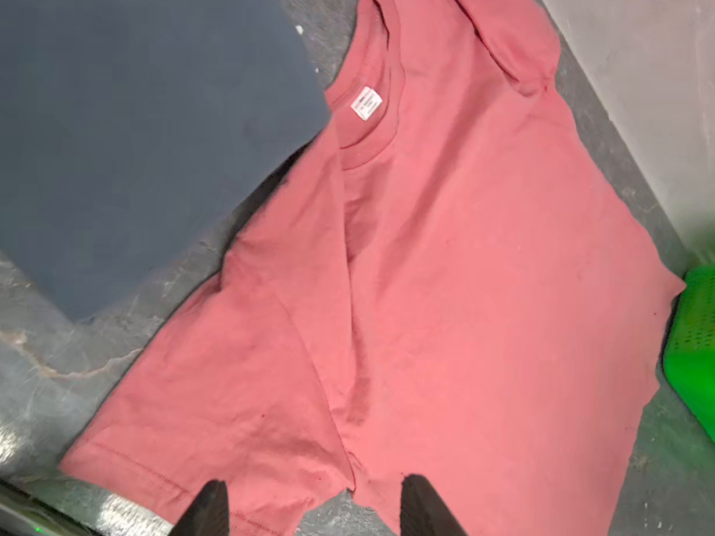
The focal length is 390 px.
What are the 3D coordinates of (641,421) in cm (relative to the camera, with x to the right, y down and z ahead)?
(38.4, 19.9, 57.4)

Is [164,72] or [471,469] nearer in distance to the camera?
[164,72]

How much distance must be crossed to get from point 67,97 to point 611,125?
64.9 centimetres

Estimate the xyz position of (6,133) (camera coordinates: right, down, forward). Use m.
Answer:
(-0.165, -0.059, 0.168)

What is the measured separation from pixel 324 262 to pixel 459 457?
23.2 cm

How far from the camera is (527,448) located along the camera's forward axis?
448 mm

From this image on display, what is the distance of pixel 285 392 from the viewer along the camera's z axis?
1.003 ft

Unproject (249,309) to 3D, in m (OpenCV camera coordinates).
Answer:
(-0.085, 0.030, 0.296)

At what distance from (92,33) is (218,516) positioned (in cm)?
22.1

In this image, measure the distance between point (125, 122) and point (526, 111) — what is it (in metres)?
0.45

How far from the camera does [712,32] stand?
1.696 ft

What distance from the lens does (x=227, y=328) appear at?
0.29 metres

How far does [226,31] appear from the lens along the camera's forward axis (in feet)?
0.76

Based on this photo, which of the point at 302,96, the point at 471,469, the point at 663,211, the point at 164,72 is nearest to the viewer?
the point at 164,72

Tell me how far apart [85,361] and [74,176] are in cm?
11.8

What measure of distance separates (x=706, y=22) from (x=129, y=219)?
0.66 m

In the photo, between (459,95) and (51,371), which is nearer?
(51,371)

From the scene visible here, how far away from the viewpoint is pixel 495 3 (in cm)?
47.3

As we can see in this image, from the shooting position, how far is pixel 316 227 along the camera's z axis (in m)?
0.33

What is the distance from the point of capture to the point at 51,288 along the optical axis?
18.6cm

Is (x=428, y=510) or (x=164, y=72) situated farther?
(x=164, y=72)

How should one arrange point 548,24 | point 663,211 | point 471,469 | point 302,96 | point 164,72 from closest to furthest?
point 164,72 → point 302,96 → point 471,469 → point 548,24 → point 663,211

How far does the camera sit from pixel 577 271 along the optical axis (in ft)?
1.71
